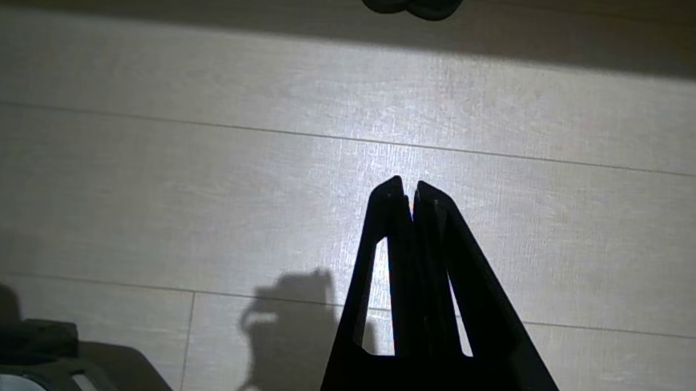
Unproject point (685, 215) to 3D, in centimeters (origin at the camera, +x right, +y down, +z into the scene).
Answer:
(40.7, 2.4, 59.9)

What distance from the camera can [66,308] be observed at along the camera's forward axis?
0.588m

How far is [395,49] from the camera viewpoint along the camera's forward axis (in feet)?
2.084

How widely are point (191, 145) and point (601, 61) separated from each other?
0.510 meters

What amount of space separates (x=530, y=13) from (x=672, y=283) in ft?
1.215

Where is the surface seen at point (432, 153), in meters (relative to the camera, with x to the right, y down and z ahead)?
(0.101, -0.050, 0.614)

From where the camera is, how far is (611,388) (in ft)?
1.862

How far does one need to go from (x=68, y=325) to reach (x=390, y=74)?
0.472 metres

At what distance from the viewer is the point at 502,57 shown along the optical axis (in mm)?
633

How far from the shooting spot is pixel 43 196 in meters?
0.609

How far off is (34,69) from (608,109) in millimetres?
696

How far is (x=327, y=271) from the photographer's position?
593mm

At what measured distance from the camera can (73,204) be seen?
607 mm

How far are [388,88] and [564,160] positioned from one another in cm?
23.0

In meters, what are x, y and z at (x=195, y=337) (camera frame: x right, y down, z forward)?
(-0.173, 0.162, 0.582)

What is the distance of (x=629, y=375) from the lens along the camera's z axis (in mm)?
570

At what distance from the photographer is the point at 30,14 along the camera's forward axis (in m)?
0.645

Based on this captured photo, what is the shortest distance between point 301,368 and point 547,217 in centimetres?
33.6
